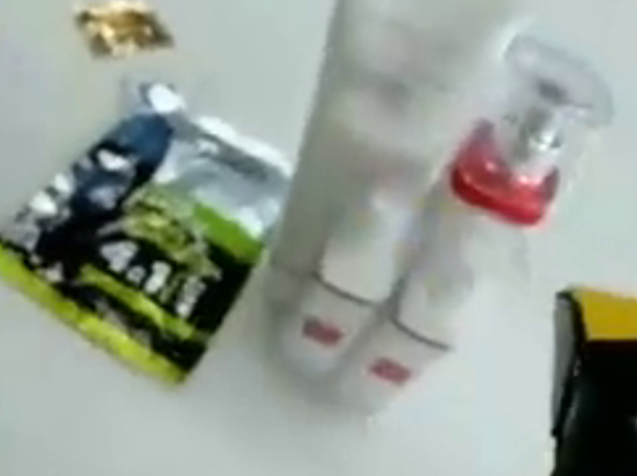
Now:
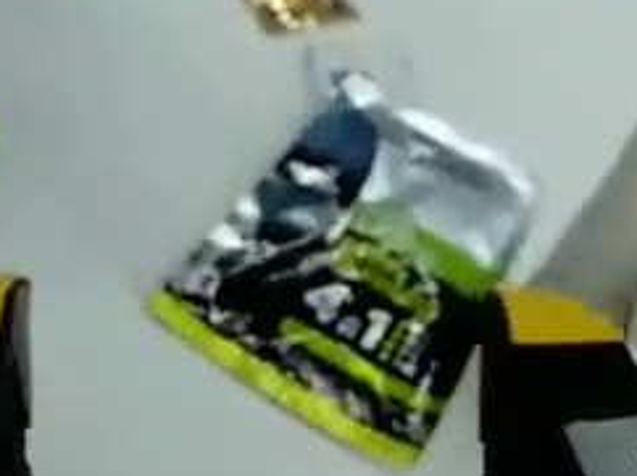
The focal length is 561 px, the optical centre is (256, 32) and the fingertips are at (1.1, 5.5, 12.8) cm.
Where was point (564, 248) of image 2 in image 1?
[290, 207]
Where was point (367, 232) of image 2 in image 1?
[155, 205]
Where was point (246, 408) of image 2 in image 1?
[51, 333]
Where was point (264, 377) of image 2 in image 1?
[66, 309]
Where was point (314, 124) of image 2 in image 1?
[122, 124]
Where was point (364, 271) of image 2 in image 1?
[150, 233]
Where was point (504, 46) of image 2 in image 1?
[298, 68]
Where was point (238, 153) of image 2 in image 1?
[58, 143]
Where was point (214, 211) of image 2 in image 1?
[35, 184]
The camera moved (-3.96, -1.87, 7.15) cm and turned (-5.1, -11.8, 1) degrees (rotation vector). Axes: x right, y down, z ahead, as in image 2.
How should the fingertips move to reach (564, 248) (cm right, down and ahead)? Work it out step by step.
Match in image 1: (290, 207)
Lens distortion: too large to triangulate
Depth by eye ≈ 15.8 cm
Right of the camera ≈ 10.3 cm
Down from the camera ≈ 7.3 cm
Offset = (right, down, depth) - fingertips = (10.3, 7.3, 15.8) - (1.1, 5.5, 12.8) = (9.2, 1.8, 3.0) cm
Between the fingers? no
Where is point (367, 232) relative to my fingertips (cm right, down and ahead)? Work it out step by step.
Match in image 1: (155, 205)
Lens distortion: too large to triangulate
Depth by eye ≈ 22.4 cm
Right of the camera ≈ 4.7 cm
Down from the camera ≈ 8.5 cm
Offset = (right, down, depth) - fingertips = (4.7, 8.5, 22.4) - (1.1, 5.5, 12.8) = (3.6, 3.0, 9.6) cm
Between the fingers? no
